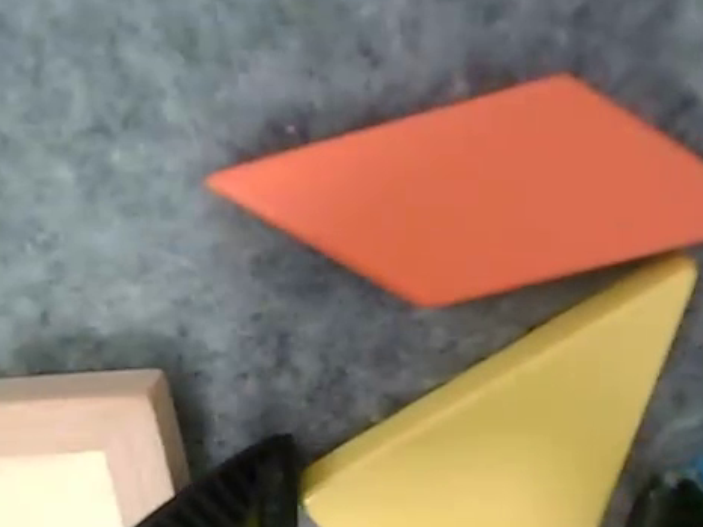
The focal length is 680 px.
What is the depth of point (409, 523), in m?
0.11
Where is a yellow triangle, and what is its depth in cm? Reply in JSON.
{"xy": [515, 470], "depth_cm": 10.8}
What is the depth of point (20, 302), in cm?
10.7
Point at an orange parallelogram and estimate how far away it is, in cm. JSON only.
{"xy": [500, 191], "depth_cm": 9.0}
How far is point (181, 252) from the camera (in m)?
0.10
